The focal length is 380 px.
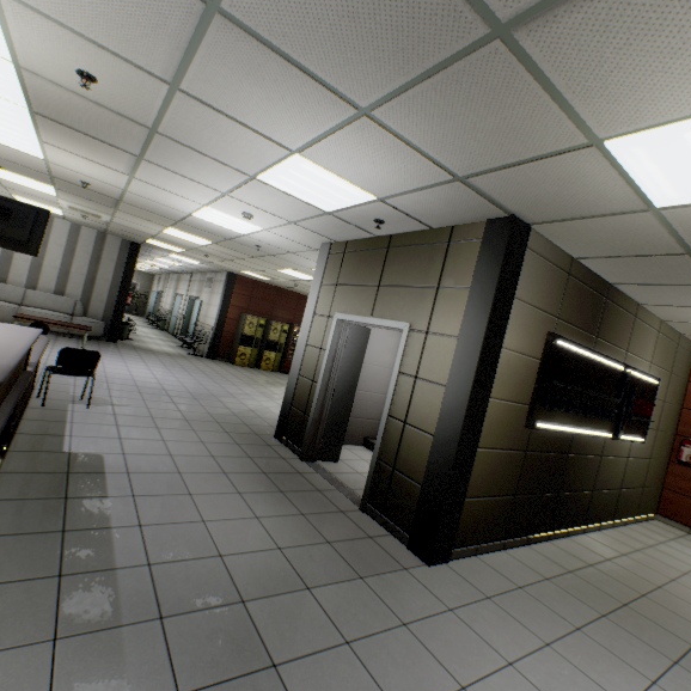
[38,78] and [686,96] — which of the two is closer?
[686,96]

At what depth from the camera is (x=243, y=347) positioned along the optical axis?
13918 millimetres

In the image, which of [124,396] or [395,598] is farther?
[124,396]

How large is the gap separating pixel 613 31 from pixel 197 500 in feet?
14.0

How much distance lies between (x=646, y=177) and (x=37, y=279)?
1377 centimetres

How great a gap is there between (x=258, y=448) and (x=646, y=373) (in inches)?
231

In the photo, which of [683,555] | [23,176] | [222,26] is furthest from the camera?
[23,176]

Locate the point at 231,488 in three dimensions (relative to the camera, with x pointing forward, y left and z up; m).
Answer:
(4.07, 1.22, -1.52)

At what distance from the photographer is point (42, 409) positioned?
4.96 meters

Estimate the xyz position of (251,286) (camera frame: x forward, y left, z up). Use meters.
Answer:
(14.53, 3.60, 2.26)

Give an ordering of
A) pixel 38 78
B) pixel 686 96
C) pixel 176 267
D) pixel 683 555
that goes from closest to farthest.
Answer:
pixel 686 96 < pixel 38 78 < pixel 683 555 < pixel 176 267

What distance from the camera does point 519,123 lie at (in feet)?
7.35

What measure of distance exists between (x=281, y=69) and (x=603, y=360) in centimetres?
482

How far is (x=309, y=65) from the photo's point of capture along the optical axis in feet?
7.11

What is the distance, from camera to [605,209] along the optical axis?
2999 millimetres

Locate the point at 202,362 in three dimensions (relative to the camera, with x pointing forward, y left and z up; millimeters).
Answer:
(12618, 4739, -571)

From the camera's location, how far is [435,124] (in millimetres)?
2439

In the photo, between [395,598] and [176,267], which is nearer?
[395,598]

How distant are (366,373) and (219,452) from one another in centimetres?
295

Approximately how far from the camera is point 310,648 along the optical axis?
2.27 meters

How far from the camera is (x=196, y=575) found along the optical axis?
2.64 m

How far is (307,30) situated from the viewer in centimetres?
192

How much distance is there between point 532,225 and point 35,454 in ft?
17.3
